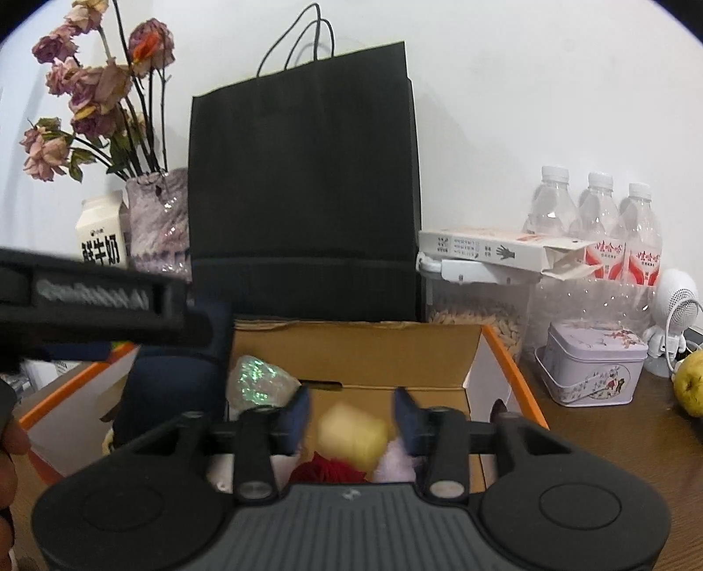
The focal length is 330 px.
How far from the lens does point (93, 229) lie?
32.5 cm

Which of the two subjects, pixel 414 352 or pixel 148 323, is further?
pixel 414 352

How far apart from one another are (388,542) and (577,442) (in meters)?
0.260

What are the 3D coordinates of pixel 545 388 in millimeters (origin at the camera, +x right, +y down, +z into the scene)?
(200, 75, 292)

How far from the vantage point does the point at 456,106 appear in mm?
317

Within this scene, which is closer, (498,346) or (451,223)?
(498,346)

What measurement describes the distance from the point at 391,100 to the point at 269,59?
0.260 meters

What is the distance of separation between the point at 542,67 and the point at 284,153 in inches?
13.26

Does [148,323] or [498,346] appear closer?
[148,323]

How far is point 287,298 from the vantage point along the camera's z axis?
32.8cm

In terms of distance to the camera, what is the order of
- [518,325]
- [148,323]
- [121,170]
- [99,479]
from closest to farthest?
[99,479]
[148,323]
[518,325]
[121,170]

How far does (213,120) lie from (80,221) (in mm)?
240

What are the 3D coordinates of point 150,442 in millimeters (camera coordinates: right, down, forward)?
(-52, 32, 68)

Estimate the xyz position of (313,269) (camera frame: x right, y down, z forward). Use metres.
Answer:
(-0.038, -0.045, 0.310)

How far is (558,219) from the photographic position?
306 mm

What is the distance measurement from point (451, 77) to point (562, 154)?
0.163m

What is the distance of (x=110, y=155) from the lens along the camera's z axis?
1.094ft

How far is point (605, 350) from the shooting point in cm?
23.5

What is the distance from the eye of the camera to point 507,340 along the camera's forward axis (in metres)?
0.293

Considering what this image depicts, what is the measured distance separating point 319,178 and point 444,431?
25.8 cm

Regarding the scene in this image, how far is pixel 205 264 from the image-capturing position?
1.134 feet

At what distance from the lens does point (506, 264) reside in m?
0.244

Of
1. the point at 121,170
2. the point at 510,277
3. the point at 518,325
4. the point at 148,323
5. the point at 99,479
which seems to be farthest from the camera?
the point at 121,170
